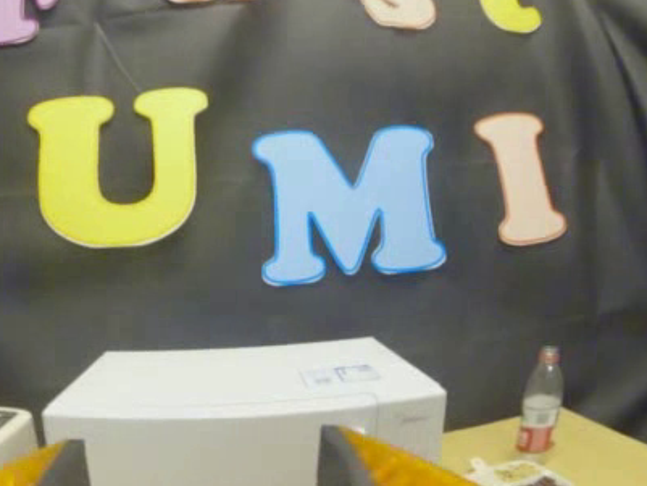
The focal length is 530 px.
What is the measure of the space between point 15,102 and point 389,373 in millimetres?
916

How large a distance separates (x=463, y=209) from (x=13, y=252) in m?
0.94

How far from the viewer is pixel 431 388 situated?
56.3cm

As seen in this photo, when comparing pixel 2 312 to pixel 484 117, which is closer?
pixel 2 312

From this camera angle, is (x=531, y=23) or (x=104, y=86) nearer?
(x=104, y=86)

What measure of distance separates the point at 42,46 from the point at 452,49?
3.140 ft

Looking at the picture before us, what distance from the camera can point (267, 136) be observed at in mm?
1019

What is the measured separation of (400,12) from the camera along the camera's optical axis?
44.56 inches

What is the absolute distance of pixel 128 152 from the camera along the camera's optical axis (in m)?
0.94

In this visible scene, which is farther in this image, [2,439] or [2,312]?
[2,312]

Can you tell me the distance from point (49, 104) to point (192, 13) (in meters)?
0.39

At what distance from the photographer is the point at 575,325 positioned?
3.641ft

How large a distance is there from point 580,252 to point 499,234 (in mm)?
241

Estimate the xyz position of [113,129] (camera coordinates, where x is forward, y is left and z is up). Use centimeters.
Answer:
(93.9, 41.0, 25.7)

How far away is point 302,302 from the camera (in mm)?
1008

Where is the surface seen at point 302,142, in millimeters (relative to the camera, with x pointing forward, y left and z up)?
(1039, 38, 231)

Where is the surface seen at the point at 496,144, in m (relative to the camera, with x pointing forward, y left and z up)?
(1.142, -0.413, 0.246)

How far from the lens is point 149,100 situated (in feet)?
3.15

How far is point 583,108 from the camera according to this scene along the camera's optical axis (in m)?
1.22

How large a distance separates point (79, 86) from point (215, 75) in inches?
11.34

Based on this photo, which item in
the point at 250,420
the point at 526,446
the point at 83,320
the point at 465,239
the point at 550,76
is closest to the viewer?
the point at 250,420

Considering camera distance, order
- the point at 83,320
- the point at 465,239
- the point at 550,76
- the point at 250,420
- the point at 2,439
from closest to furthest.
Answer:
the point at 250,420, the point at 2,439, the point at 83,320, the point at 465,239, the point at 550,76

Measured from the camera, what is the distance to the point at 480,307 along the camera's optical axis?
107.4 centimetres
